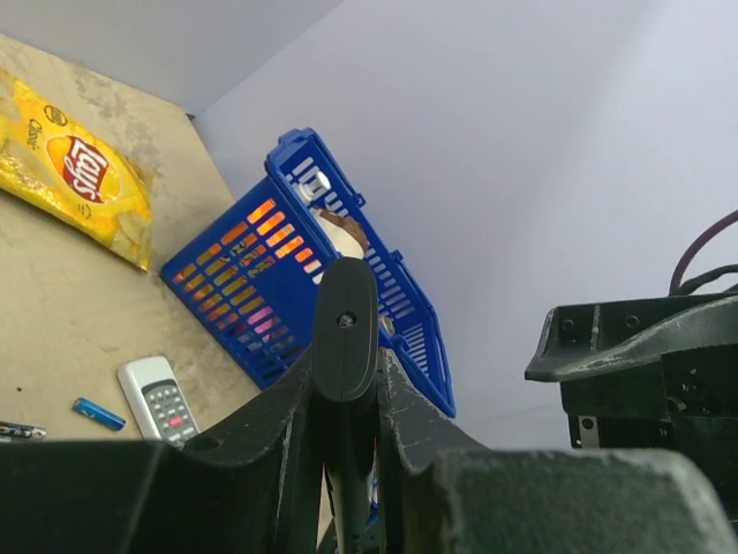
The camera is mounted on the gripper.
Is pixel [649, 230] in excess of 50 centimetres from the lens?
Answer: yes
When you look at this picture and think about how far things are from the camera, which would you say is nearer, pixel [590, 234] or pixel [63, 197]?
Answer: pixel [63, 197]
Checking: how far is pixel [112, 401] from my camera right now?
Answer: 39.7 centimetres
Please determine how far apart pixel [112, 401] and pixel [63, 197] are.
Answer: 20.1 centimetres
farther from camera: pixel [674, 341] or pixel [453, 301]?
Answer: pixel [453, 301]
